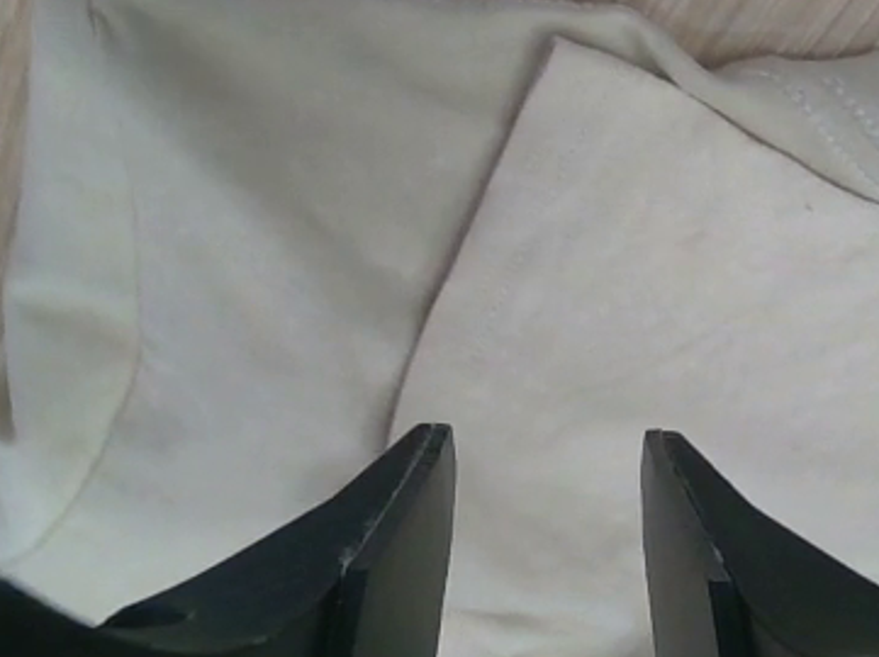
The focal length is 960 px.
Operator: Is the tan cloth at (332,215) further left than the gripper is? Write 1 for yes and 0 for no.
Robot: 1
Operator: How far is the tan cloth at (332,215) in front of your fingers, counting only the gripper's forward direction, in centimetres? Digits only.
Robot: 8.2
